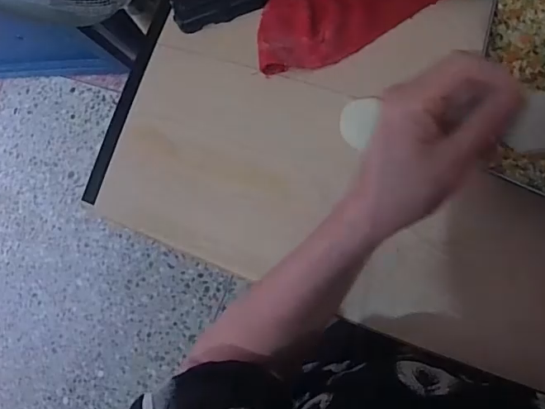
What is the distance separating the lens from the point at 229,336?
0.388 m

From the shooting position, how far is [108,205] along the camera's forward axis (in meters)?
0.507

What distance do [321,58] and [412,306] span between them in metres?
0.245

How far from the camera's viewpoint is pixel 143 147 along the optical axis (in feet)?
1.659

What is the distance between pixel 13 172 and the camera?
1365mm

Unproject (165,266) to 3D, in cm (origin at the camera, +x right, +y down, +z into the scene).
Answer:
(-26.6, 15.7, 125.2)

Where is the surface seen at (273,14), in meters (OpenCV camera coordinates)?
(0.005, -0.188, 0.482)

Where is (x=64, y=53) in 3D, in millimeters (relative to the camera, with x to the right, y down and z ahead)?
(-546, -403, 1231)

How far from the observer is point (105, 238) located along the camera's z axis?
4.239 ft

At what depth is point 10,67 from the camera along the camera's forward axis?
4.453 ft

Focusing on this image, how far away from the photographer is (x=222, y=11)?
494 millimetres

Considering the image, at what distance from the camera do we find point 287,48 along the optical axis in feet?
1.565

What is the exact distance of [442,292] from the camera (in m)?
0.438
